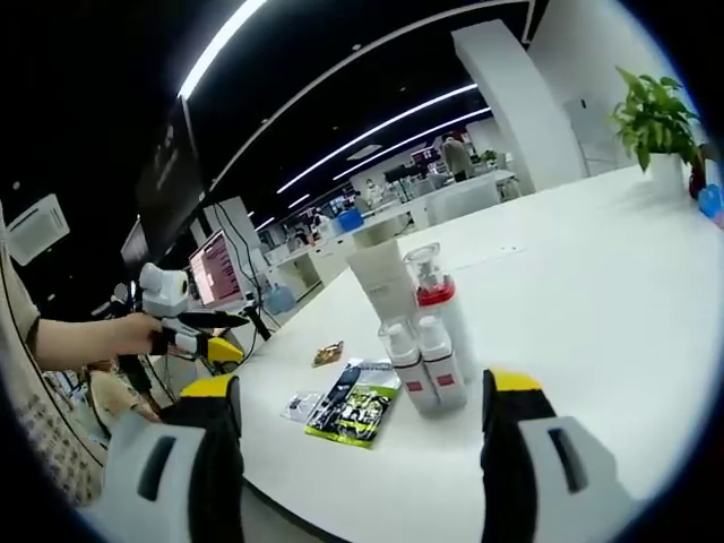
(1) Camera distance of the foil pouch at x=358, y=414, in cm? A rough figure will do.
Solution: The range from the camera to the foil pouch at x=358, y=414 is 27 centimeters.
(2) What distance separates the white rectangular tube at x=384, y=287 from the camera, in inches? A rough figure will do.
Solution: From the viewpoint of this photo, the white rectangular tube at x=384, y=287 is 10 inches away.
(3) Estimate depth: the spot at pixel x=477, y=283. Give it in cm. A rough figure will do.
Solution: The camera is separated from the spot at pixel x=477, y=283 by 44 centimeters.
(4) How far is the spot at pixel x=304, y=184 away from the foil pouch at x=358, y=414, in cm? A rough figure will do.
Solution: A straight line from the spot at pixel x=304, y=184 to the foil pouch at x=358, y=414 would be 556 centimeters long.
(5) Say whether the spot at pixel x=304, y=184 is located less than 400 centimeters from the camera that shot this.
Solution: No
